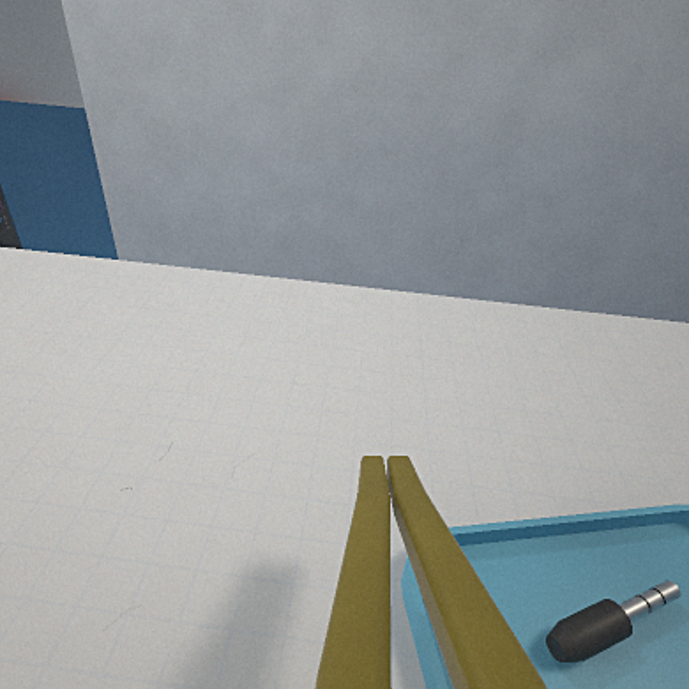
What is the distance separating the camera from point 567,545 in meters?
0.202

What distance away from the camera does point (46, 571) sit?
17.6 centimetres

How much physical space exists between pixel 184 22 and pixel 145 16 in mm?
42

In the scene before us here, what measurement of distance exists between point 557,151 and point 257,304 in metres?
0.423

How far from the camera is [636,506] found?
0.736 feet

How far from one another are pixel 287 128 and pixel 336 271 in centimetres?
19.4

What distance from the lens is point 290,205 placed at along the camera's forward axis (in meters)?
0.616

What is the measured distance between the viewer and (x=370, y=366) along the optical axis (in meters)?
0.288

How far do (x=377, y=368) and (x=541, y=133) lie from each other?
0.412 meters

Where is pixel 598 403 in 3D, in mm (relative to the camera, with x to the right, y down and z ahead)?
(145, 33, 279)

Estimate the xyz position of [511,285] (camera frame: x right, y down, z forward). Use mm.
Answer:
(227, -81, 660)

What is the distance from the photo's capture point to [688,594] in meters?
0.190

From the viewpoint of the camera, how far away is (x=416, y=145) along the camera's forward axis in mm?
562

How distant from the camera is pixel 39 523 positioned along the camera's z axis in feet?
0.624
